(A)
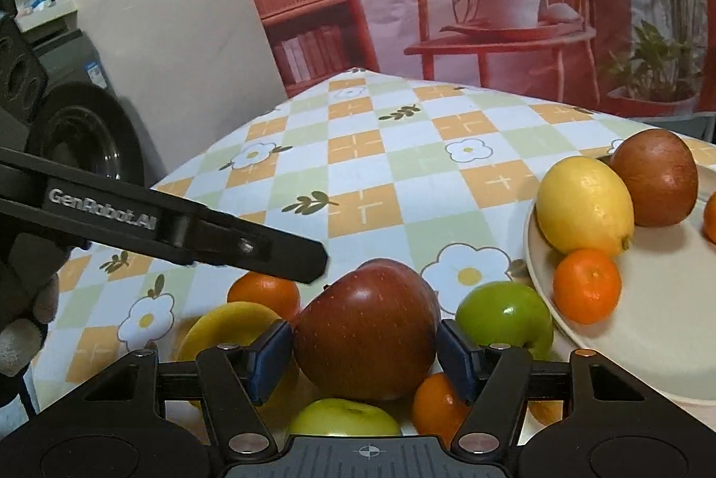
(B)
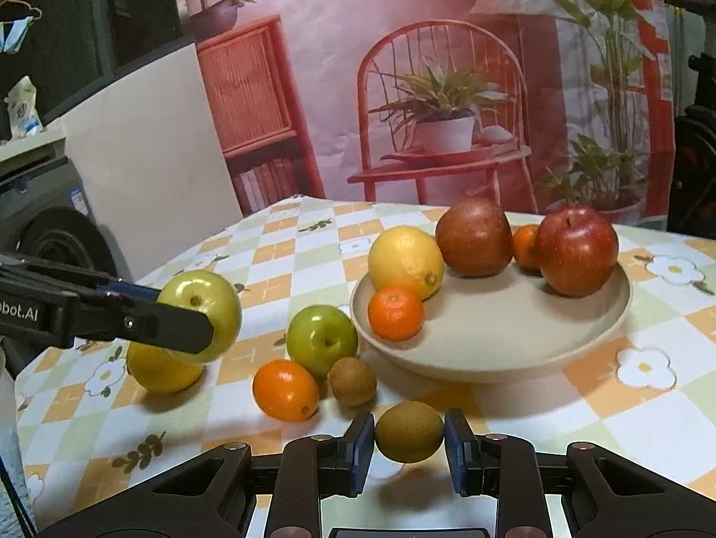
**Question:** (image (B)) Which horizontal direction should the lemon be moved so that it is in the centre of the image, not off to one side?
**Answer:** right

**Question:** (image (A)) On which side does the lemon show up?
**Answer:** right

